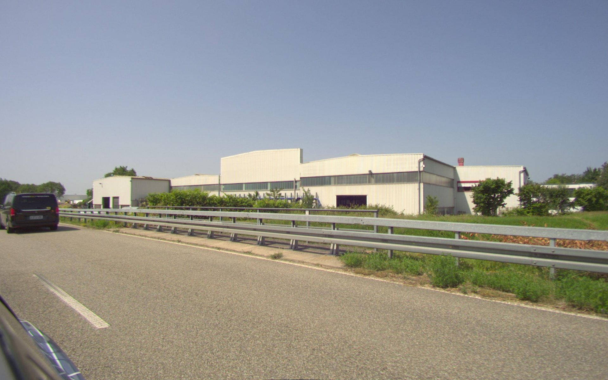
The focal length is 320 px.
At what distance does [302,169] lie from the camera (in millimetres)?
51457

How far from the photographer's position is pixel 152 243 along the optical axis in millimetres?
11825

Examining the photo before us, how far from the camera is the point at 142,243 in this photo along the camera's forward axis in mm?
11635

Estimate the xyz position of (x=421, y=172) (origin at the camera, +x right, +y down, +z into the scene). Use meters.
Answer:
(15.45, -2.00, 39.90)

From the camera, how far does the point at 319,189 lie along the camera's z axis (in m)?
49.3

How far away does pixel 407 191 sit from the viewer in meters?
41.0

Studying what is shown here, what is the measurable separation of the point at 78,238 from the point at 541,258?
1652 cm

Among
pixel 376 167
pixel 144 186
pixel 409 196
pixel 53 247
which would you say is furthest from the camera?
pixel 144 186

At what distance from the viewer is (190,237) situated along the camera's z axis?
12737 mm

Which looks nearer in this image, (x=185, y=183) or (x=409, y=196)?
(x=409, y=196)

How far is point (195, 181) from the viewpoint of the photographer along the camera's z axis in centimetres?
6922

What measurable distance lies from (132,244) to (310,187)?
39.9 metres

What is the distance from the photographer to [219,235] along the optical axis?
33.3ft

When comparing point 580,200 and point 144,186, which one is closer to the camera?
point 580,200

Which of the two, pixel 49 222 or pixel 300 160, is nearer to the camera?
pixel 49 222

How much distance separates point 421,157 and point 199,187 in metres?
46.6

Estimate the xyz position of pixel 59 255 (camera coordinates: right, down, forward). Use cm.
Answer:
(-718, 192, 945)

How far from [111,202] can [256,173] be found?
40205mm

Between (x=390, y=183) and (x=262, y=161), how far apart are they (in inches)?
955

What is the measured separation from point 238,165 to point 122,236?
156 ft

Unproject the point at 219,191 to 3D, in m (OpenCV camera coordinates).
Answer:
(-16.22, 0.41, 64.40)

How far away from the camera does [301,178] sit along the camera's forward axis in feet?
169

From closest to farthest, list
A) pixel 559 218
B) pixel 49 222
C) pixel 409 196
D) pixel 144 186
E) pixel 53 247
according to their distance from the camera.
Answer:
pixel 53 247 → pixel 49 222 → pixel 559 218 → pixel 409 196 → pixel 144 186
